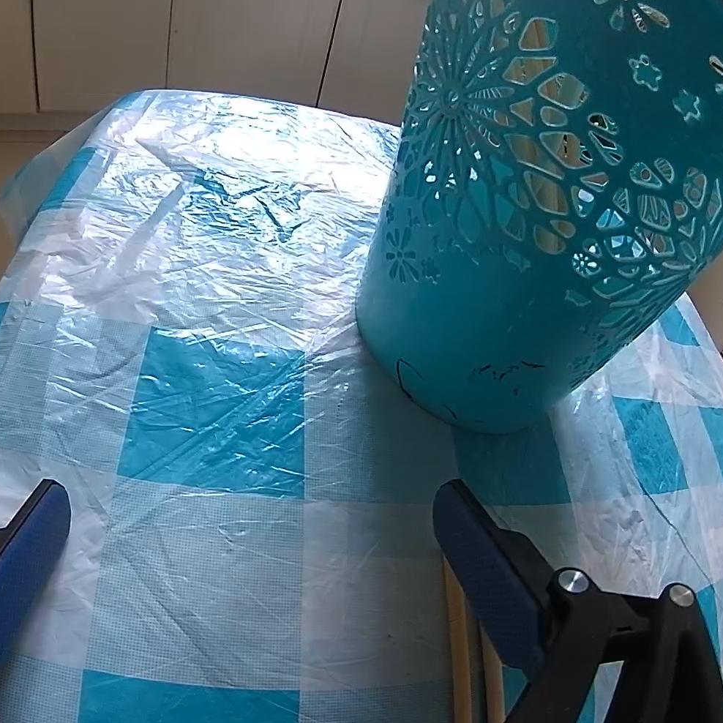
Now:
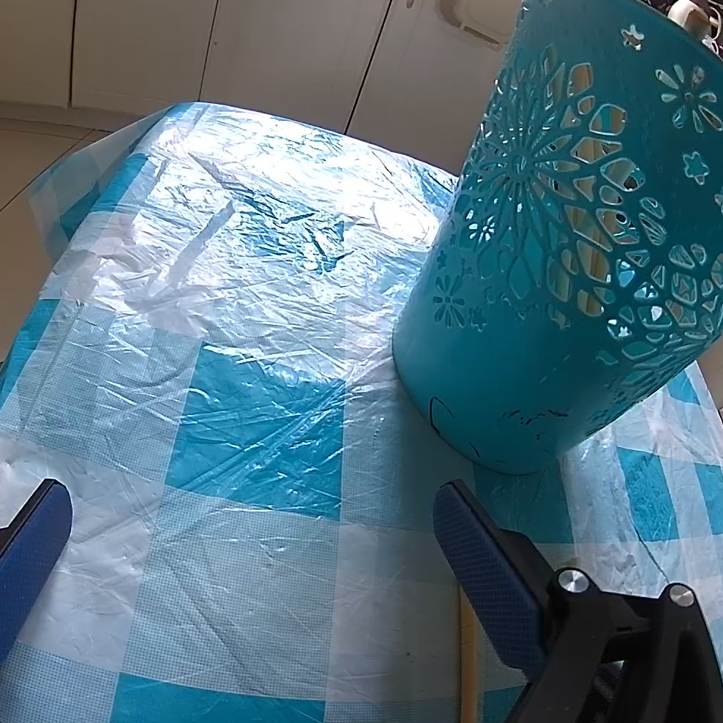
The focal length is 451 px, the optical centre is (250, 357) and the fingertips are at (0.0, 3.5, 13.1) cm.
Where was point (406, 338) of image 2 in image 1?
[366, 300]
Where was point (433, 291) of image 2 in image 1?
[386, 247]
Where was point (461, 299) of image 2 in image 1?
[412, 252]
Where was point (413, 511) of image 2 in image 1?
[386, 482]
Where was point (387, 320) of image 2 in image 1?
[349, 285]
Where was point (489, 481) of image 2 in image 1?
[470, 444]
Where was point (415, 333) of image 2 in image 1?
[374, 294]
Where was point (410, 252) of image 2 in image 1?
[372, 213]
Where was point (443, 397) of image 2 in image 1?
[408, 358]
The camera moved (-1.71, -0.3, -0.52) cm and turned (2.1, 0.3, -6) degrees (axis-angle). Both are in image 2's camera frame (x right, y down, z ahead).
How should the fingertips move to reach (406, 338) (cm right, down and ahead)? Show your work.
Match in image 1: (366, 300)
Lens distortion: too large to triangulate
Depth by eye ~ 16.9 cm
Right of the camera ~ 6.1 cm
Down from the camera ~ -0.8 cm
Offset = (right, down, depth) - fingertips = (6.1, -0.8, 16.9) - (0.0, 3.5, 13.1) = (6.1, -4.3, 3.8) cm
Is that point where the fingertips would close? no
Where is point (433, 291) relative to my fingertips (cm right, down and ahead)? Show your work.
Match in image 1: (386, 247)
Lens distortion: too large to triangulate
Depth by eye ~ 15.1 cm
Right of the camera ~ 6.6 cm
Down from the camera ~ -2.4 cm
Offset = (right, down, depth) - fingertips = (6.6, -2.4, 15.1) - (0.0, 3.5, 13.1) = (6.6, -5.9, 2.0) cm
Is that point where the fingertips would close? no
